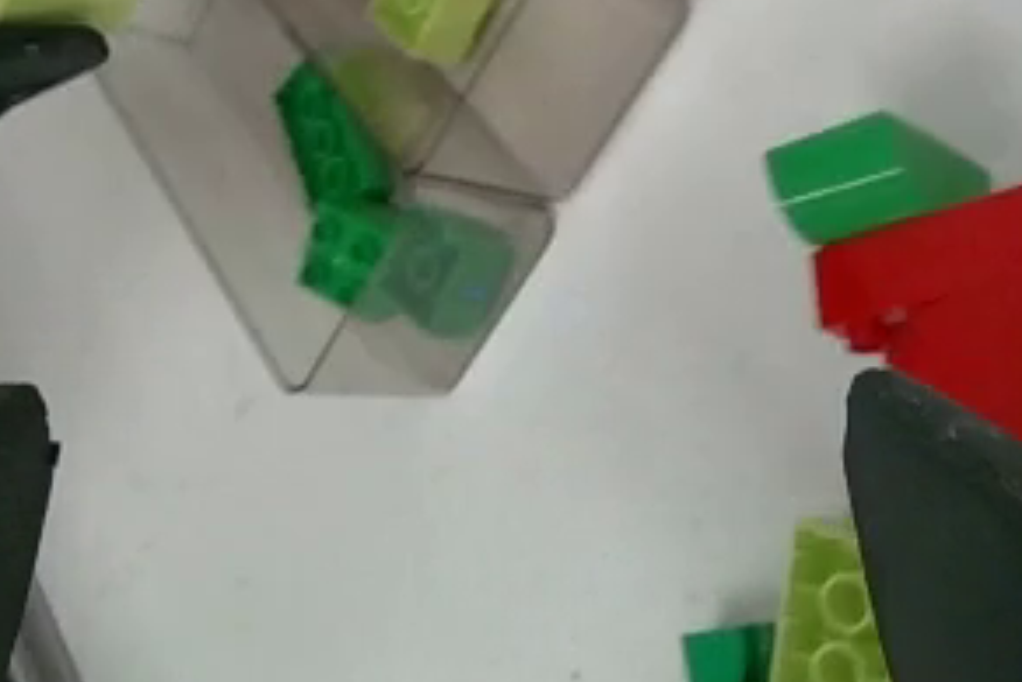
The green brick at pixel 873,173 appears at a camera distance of 29.8 centimetres.
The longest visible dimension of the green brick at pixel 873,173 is 3.9 centimetres.
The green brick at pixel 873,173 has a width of 2.3 centimetres.
